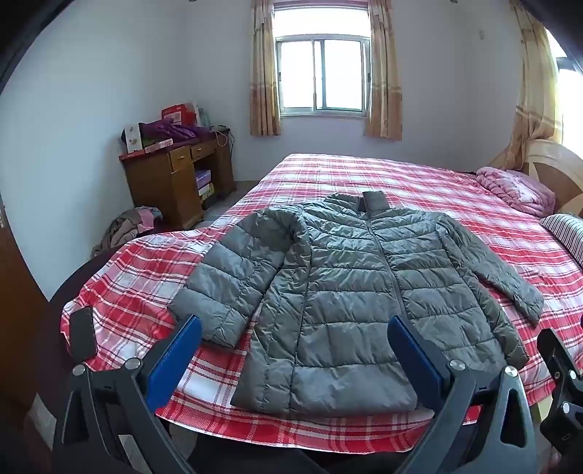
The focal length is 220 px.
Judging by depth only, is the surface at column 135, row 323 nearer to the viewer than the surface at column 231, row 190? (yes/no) yes
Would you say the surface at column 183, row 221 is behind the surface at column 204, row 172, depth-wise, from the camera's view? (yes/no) no
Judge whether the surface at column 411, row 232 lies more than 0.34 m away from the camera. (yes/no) yes
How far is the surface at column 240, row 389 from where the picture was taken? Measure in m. 0.261 m
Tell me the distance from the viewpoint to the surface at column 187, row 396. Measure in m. 0.255 m
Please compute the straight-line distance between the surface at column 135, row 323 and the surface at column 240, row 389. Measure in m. 0.263 m
